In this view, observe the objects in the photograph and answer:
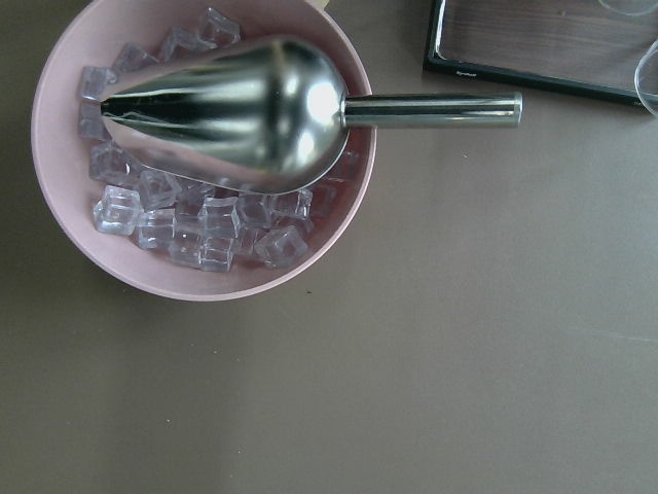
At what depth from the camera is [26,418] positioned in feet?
1.181

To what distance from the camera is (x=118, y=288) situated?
36.7 cm

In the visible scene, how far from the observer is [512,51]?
38.2 centimetres

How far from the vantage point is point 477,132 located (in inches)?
15.08

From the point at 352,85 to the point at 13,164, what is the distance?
273 millimetres

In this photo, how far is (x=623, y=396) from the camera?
0.380 m

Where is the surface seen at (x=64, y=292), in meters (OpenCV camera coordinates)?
(-0.204, 0.036, 0.365)

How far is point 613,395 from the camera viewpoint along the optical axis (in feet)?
1.245

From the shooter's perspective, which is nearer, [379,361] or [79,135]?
[79,135]

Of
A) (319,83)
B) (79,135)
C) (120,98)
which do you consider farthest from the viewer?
(79,135)

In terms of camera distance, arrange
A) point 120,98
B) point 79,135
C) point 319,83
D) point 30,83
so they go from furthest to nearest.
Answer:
1. point 30,83
2. point 79,135
3. point 120,98
4. point 319,83

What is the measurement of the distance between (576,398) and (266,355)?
248 millimetres

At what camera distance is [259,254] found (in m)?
0.313

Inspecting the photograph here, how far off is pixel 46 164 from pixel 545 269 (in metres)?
0.359

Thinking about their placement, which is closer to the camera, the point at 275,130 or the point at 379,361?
the point at 275,130

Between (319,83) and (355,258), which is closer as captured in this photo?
(319,83)

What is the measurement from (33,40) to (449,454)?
1.509 ft

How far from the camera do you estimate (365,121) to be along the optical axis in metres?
0.266

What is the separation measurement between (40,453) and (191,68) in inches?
12.09

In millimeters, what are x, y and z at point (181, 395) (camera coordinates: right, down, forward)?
(-114, 115, 366)

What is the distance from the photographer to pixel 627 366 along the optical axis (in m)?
0.381

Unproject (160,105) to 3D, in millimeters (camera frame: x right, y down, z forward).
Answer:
(-98, -81, 276)

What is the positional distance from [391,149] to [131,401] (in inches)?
11.08
